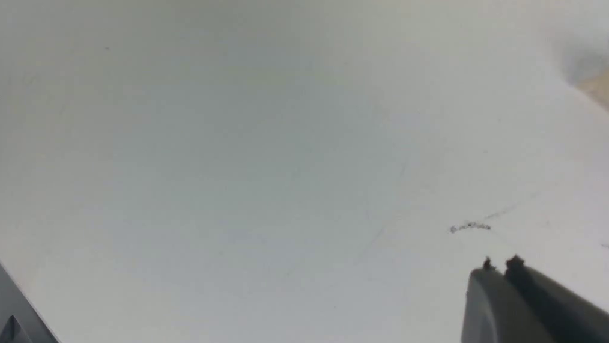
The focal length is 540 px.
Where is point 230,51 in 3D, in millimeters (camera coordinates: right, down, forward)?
(-40, -65, 293)

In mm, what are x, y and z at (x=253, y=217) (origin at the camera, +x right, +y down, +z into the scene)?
(-25, 22, 265)

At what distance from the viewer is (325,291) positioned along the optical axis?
0.245m

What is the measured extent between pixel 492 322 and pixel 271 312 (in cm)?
16.9

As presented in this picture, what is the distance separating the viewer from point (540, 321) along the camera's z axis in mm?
96

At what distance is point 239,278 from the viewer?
259 mm

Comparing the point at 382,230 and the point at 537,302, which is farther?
the point at 382,230

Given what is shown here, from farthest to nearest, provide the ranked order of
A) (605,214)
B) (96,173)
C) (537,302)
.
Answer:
(96,173) → (605,214) → (537,302)

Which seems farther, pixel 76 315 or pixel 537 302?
pixel 76 315

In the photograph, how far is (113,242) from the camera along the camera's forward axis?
11.25 inches

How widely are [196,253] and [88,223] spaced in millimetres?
70

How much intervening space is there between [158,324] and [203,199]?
65mm

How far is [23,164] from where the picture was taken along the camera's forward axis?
0.317m

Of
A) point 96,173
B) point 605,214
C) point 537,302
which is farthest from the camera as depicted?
point 96,173

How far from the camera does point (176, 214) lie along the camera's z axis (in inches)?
10.95

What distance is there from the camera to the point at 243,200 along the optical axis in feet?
0.881

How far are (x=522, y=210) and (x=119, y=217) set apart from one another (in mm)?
198

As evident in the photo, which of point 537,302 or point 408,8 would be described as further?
point 408,8

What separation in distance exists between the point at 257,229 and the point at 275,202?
1.5 centimetres

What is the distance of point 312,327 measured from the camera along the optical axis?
0.243m

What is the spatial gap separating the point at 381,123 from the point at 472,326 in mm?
156

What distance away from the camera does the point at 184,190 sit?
28.0 centimetres

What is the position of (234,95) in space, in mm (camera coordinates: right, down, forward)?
(-37, -40, 285)
